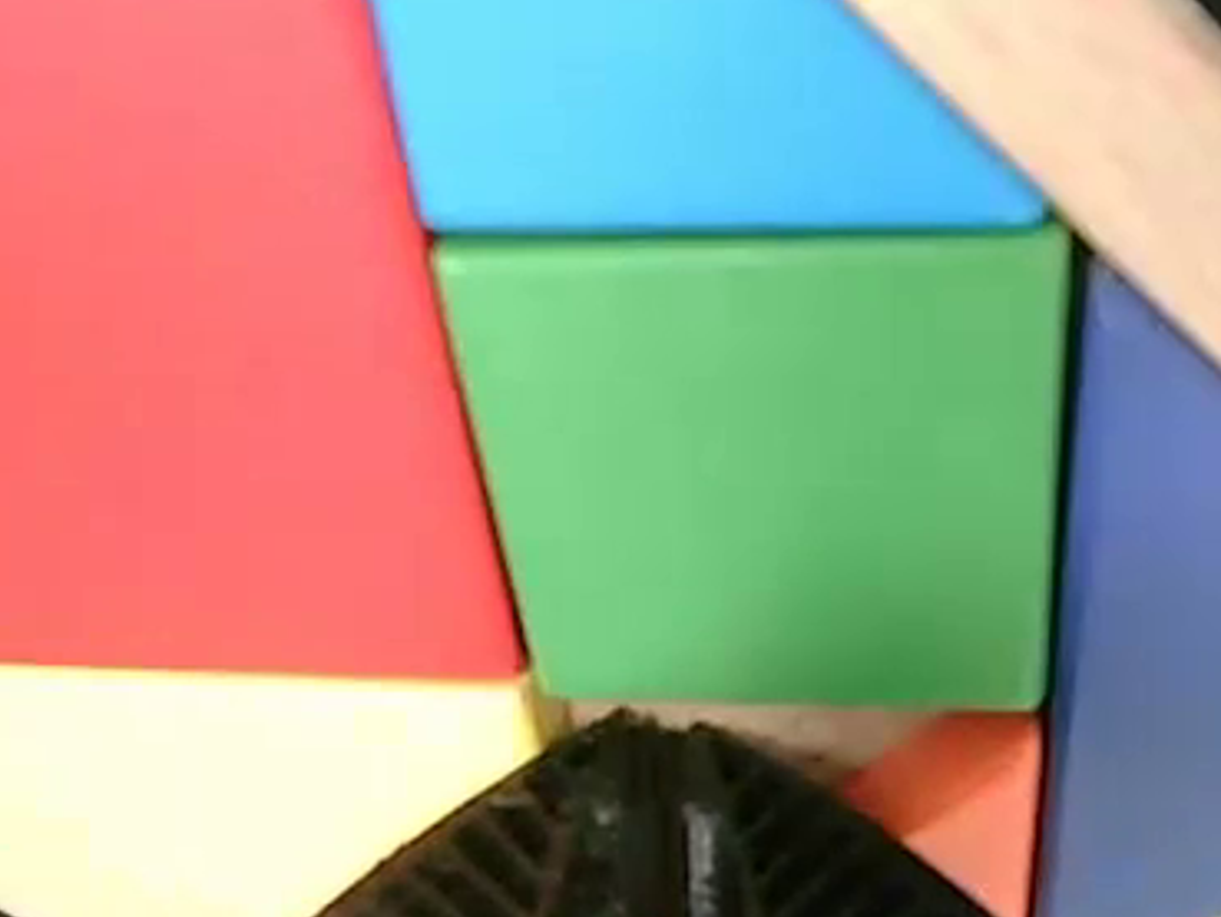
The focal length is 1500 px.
**Question:** Which side of the red triangle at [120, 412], right or left from the camera's view, can a gripper come in from sideways with no risk of bumping the green square?
**Answer:** left

**Question:** To start with the leftmost of the two items in the image, which should the arm pick up, the red triangle or the green square?
**Answer:** the red triangle

